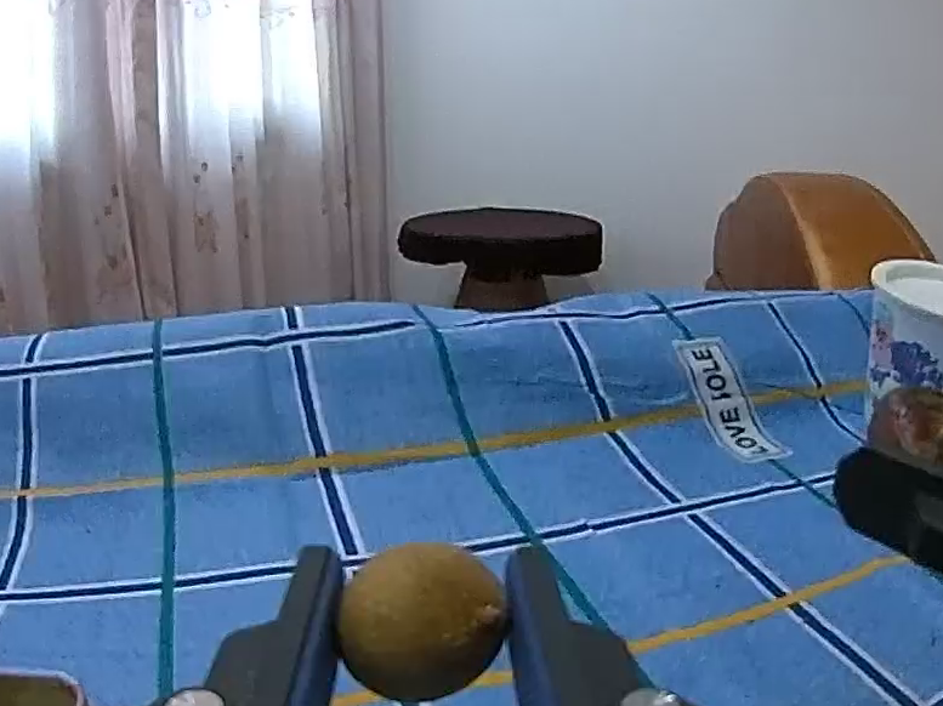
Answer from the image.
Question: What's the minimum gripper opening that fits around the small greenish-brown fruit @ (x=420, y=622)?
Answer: Edge to edge, the small greenish-brown fruit @ (x=420, y=622) spans 2.5cm.

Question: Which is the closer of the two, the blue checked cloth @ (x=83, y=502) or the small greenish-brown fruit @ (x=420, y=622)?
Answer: Of the blue checked cloth @ (x=83, y=502) and the small greenish-brown fruit @ (x=420, y=622), the camera is closer to the small greenish-brown fruit.

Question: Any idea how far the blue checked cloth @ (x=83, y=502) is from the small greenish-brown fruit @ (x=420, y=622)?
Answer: A string stretched from the blue checked cloth @ (x=83, y=502) to the small greenish-brown fruit @ (x=420, y=622) would measure 28.7cm.

